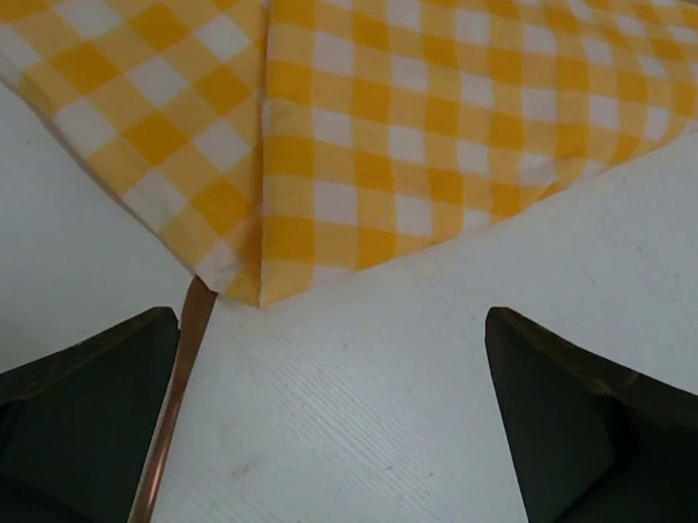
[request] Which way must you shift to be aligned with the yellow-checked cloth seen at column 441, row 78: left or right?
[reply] I'd say right.
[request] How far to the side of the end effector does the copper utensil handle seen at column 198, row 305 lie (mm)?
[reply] My estimate is 78 mm to the left.
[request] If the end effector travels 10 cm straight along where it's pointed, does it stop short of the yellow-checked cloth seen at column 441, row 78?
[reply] Yes
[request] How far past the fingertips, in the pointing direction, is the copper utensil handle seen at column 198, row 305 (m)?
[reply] I'd say 0.07 m.
